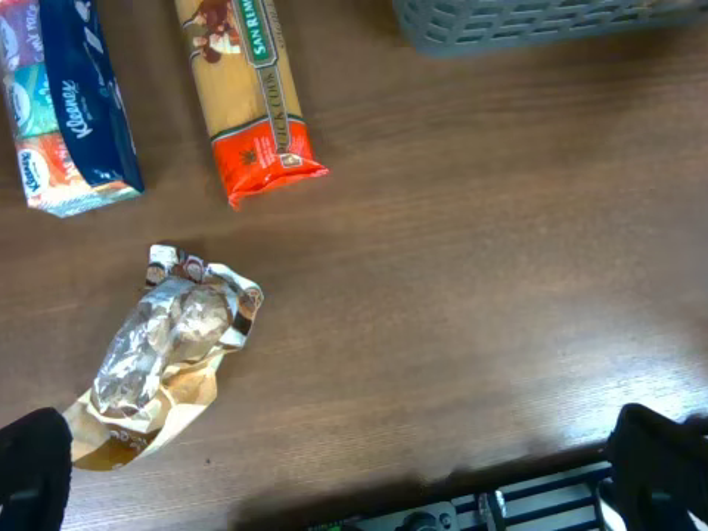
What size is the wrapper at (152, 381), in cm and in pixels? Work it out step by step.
True span ≈ 18.1 cm
Opposite edges: (106, 470), (215, 264)
Span in pixels = √((215 - 106)² + (470 - 264)²) = 233 px
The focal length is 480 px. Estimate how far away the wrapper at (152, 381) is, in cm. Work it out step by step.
Depth = focal length × true span / span in pixels = 480 × 18.1 / 233 = 37.3 cm
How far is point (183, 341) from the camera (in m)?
0.364
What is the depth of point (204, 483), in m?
0.405
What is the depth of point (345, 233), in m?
0.432
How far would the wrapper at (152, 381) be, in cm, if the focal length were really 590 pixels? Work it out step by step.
Depth = focal length × true span / span in pixels = 590 × 18.1 / 233 = 45.8 cm
